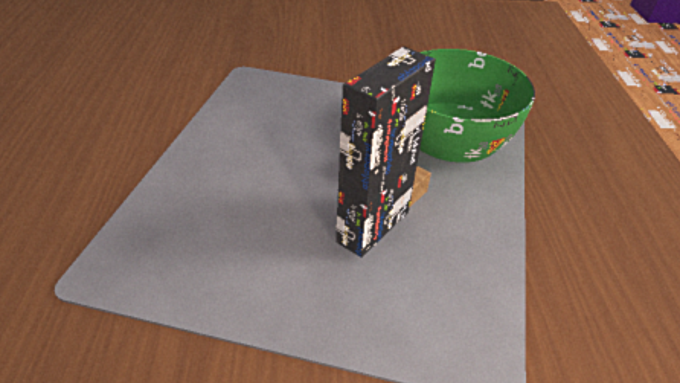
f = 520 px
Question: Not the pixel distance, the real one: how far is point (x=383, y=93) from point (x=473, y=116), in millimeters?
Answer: 259mm

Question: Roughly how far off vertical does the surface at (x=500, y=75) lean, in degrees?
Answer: 7 degrees

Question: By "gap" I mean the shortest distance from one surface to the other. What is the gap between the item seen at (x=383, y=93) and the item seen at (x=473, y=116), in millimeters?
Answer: 62mm

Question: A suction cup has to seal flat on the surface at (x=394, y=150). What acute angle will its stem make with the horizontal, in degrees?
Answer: 0 degrees

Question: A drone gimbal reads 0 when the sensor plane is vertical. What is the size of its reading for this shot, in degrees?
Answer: 42 degrees

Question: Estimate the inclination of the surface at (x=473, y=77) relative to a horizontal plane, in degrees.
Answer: 76 degrees

